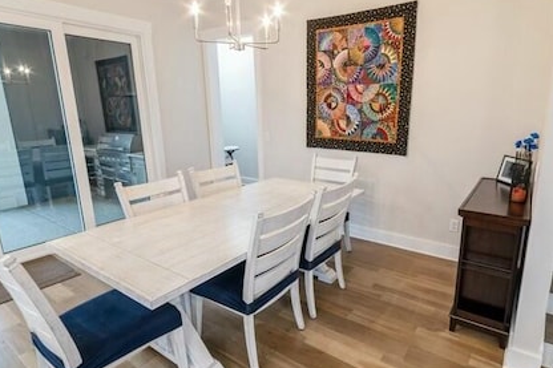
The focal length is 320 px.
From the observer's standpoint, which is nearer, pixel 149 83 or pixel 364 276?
pixel 364 276

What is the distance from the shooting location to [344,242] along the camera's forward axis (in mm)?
3143

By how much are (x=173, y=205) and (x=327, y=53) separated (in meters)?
2.10

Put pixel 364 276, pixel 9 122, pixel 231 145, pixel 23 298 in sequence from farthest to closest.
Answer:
pixel 231 145, pixel 9 122, pixel 364 276, pixel 23 298

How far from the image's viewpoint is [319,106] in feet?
11.1

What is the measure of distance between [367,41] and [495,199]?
182 centimetres

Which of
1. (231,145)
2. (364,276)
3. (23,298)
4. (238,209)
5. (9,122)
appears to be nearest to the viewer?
(23,298)

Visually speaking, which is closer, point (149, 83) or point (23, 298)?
point (23, 298)

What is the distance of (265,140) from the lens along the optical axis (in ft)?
13.1

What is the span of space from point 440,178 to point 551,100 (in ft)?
4.79

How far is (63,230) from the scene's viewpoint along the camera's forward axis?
3.59 metres

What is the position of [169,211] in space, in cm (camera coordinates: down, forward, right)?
(18, 220, -69)

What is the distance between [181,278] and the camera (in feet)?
4.48

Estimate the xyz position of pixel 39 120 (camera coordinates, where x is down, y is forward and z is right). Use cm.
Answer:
(-62, 331, -228)

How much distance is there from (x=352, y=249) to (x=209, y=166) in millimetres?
2495

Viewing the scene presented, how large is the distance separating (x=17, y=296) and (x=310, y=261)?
1.43 metres

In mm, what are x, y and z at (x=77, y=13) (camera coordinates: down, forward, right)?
(-1688, 3320, -1941)

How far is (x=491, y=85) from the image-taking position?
2413 millimetres

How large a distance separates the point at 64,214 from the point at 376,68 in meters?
3.56

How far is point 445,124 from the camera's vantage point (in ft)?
8.78

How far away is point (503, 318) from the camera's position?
1807mm

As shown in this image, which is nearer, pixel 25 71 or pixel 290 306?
pixel 290 306

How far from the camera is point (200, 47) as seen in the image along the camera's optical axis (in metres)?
4.38
